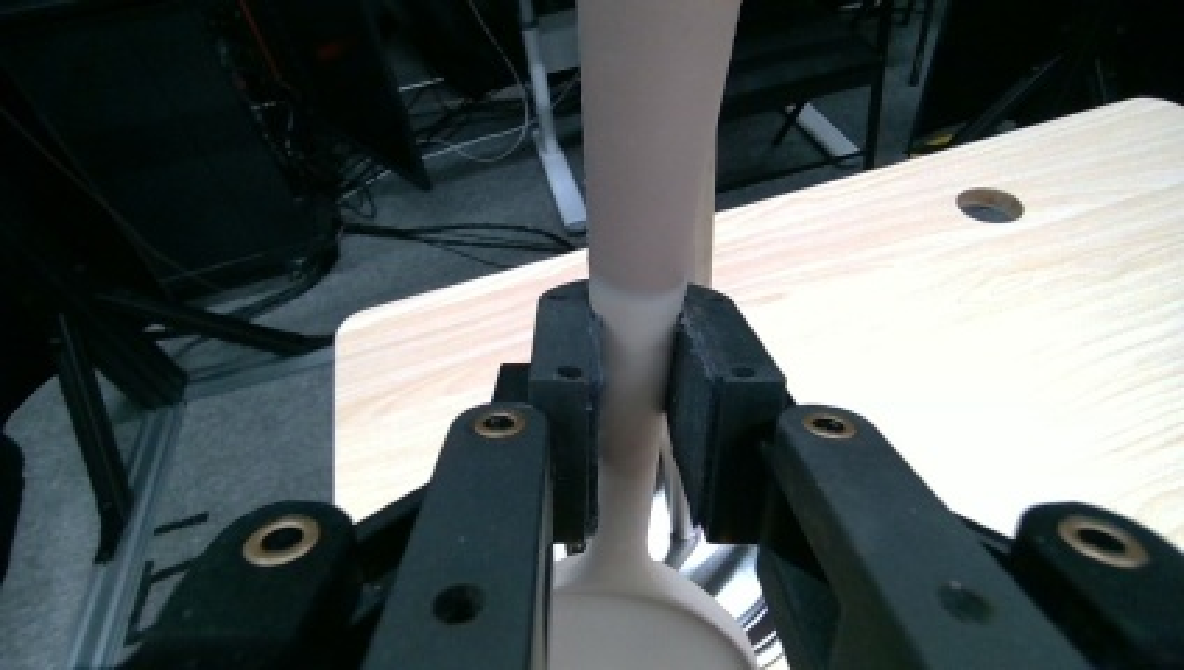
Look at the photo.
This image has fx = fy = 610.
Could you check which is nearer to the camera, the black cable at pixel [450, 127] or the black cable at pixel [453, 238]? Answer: The black cable at pixel [453, 238]
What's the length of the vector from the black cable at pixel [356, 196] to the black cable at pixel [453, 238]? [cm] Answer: Roughly 42.9 cm
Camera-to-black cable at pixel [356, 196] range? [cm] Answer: Roughly 185.1 cm
